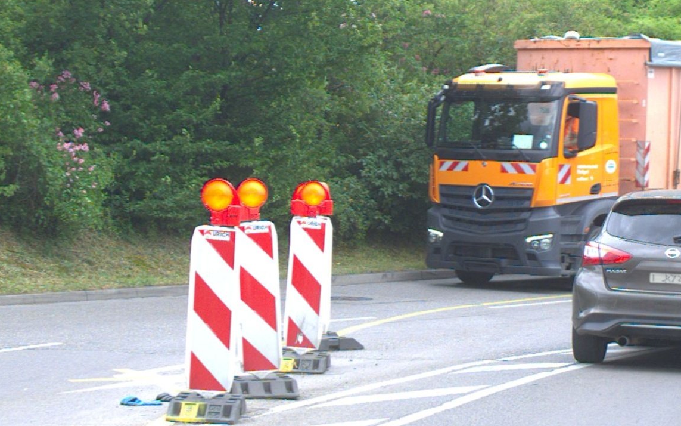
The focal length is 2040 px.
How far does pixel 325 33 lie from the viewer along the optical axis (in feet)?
105

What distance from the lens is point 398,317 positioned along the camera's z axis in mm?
22830

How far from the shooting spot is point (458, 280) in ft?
102

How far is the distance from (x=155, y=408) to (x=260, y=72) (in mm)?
18769

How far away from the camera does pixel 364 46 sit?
32040 mm

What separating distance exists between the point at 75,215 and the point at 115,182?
703 millimetres

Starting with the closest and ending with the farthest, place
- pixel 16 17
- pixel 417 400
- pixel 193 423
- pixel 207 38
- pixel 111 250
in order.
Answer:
pixel 193 423
pixel 417 400
pixel 16 17
pixel 111 250
pixel 207 38

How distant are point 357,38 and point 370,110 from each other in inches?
64.5

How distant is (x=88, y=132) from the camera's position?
29.0m

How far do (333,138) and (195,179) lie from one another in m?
5.77

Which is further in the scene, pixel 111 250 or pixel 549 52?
pixel 549 52

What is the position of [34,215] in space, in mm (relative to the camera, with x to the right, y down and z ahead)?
(-4150, 39, 27704)

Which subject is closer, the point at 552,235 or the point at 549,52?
the point at 552,235

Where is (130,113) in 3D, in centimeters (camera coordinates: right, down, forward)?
(-306, -144, 2971)

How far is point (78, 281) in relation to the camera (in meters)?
24.9

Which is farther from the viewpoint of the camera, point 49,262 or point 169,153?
point 169,153

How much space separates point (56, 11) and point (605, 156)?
838 centimetres

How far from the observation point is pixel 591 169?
29.8 meters

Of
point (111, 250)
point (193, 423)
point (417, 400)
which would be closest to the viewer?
point (193, 423)

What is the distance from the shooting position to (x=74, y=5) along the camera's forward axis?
90.4ft

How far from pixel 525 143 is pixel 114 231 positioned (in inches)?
243

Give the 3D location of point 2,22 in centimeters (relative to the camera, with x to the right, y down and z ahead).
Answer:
(-427, -238, 2570)

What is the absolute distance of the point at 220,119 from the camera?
3088 centimetres
